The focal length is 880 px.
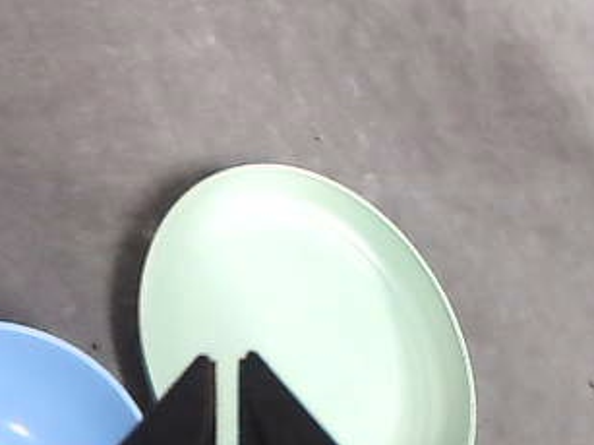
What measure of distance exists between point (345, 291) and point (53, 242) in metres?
0.169

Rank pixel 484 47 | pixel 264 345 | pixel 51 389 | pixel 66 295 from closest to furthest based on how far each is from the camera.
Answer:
pixel 51 389
pixel 66 295
pixel 264 345
pixel 484 47

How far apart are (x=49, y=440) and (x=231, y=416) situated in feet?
0.317

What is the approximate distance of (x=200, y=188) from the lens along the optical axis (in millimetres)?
439

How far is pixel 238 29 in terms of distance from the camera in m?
0.551

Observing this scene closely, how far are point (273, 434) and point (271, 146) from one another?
1.408 ft

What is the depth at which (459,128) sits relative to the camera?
2.111 ft

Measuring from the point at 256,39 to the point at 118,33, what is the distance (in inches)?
3.99

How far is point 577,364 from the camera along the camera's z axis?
59.6 centimetres

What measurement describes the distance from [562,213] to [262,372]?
1.928 feet

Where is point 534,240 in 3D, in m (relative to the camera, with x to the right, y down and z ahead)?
(0.166, 0.012, 0.633)

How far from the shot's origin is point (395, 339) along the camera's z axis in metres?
0.501

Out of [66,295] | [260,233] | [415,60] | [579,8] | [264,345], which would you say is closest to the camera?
[66,295]

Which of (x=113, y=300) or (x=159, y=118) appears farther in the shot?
(x=159, y=118)

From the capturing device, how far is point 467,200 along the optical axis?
0.609 metres

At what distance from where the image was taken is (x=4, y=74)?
0.430 meters

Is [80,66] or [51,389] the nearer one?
[51,389]

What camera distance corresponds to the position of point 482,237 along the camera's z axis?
600 millimetres

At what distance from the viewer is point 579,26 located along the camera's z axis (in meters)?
0.829

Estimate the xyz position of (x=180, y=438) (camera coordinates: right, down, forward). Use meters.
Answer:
(-0.013, 0.024, 0.097)

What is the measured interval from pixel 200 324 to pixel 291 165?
0.442ft

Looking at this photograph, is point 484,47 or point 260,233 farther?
point 484,47

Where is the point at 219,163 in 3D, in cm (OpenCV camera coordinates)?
(-4.3, -3.3, 49.0)
